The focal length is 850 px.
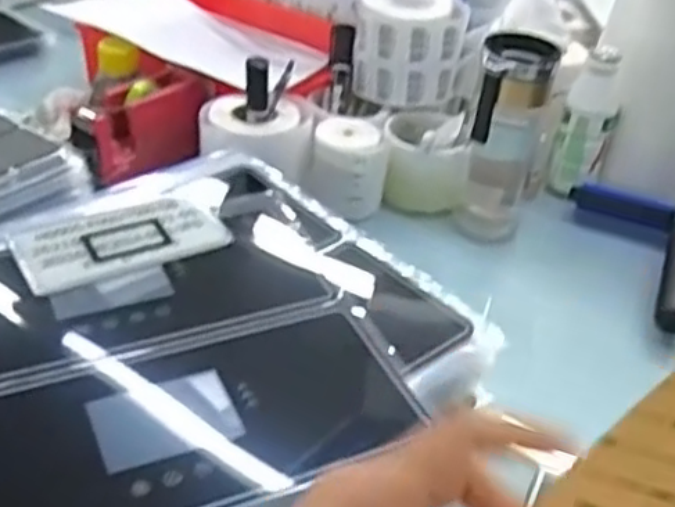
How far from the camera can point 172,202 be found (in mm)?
664

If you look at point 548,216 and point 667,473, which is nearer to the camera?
point 667,473

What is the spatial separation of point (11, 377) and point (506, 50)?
0.473 metres

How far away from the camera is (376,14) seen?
2.637 ft

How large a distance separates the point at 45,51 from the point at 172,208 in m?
0.530

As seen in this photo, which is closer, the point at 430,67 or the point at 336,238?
the point at 336,238

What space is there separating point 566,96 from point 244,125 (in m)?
0.319

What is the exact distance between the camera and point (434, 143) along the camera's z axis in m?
0.789

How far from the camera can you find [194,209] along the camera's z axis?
2.168ft

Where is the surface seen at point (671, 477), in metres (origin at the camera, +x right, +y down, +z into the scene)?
(0.095, 0.063, 0.240)

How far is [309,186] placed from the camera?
78.5 centimetres

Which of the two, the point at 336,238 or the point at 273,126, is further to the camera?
the point at 273,126

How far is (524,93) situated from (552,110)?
0.137m

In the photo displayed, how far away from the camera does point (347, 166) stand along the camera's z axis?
0.773 metres

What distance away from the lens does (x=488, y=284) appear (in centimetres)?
84.9

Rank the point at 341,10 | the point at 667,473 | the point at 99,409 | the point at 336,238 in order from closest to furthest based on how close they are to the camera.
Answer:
the point at 667,473
the point at 99,409
the point at 336,238
the point at 341,10

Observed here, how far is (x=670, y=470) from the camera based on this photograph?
23.9 centimetres

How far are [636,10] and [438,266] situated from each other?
30.9 cm

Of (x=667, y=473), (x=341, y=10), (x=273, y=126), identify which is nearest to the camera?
(x=667, y=473)

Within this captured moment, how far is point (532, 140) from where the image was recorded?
763mm

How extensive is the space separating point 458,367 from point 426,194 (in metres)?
0.284

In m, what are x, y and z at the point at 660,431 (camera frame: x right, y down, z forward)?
(0.090, 0.050, 0.236)

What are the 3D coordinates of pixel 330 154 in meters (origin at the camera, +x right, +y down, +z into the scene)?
(-0.006, -0.091, 0.779)
